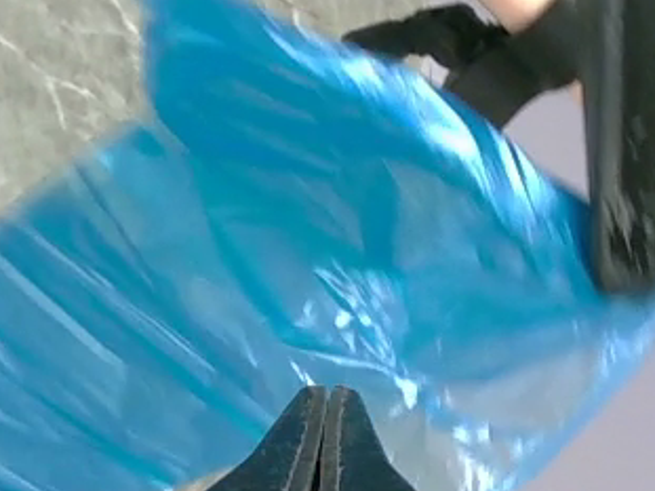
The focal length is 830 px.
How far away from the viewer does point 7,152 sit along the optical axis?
445mm

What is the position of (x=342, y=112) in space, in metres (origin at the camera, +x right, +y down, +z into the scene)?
(0.003, -0.023, 0.148)

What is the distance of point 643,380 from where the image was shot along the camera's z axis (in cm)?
60.7

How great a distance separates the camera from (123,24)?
50.9cm

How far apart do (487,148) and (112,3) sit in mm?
406

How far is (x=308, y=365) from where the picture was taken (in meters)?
0.181

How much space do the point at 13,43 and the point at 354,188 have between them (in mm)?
355

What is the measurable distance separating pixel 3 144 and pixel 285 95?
33.6cm

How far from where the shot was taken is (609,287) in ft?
0.514

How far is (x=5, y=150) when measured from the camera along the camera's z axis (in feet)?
1.456

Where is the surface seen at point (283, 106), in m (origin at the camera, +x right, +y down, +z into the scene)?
(-0.008, -0.025, 0.152)

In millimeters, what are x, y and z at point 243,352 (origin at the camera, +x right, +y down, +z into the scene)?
(-19, 24, 187)

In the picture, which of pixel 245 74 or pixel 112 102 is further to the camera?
pixel 112 102

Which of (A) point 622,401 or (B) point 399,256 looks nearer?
(B) point 399,256

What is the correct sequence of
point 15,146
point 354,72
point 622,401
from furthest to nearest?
point 622,401, point 15,146, point 354,72

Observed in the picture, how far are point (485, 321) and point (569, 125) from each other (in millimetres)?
560

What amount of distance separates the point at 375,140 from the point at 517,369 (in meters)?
0.058

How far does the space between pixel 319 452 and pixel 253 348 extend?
7.5cm

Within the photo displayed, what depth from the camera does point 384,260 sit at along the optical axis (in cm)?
16.9

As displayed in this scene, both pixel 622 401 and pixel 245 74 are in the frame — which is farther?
pixel 622 401

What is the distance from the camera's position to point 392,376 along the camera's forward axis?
176 millimetres

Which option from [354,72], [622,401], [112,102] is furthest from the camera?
[622,401]

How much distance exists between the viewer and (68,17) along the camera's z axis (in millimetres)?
481
